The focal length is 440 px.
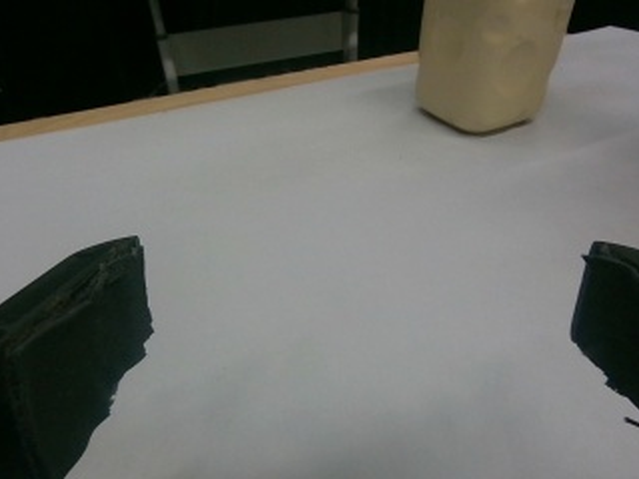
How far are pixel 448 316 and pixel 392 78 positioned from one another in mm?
317

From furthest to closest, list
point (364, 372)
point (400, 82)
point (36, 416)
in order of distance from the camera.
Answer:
point (400, 82), point (364, 372), point (36, 416)

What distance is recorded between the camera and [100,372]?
73 mm

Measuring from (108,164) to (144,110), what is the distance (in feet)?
0.48

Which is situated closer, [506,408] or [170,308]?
[506,408]

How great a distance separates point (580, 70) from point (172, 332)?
0.47 metres

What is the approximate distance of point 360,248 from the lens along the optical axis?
23.1 centimetres

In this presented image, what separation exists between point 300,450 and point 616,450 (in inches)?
4.21

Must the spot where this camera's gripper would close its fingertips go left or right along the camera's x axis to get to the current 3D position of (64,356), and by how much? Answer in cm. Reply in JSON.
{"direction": "left", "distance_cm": 4.7}

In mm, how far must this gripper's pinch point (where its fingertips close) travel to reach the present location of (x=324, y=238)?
126

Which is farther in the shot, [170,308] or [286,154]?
[286,154]

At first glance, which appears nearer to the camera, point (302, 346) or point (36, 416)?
point (36, 416)

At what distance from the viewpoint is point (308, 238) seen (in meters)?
0.24

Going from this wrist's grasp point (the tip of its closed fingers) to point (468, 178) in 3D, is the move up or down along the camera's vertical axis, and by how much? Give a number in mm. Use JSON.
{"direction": "up", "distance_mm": 48}

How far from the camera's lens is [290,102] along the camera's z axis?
0.40 m

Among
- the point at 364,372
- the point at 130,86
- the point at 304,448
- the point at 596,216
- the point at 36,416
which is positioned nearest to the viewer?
the point at 36,416

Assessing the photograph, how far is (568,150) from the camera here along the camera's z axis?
312 mm

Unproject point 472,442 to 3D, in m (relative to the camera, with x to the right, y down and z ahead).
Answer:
(0.053, 0.070, 0.149)

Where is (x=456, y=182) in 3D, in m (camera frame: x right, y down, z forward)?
(0.089, -0.037, 0.282)

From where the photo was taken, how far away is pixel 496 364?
173mm

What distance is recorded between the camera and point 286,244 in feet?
0.77

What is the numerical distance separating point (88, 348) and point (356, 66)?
522mm

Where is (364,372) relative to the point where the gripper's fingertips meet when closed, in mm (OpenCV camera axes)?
(8, 45, 58)

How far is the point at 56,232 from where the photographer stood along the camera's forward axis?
249mm

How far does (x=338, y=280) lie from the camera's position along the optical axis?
8.37 inches

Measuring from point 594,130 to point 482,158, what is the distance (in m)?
0.11

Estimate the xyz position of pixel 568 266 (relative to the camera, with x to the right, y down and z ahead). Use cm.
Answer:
(12.5, 1.4, 21.7)
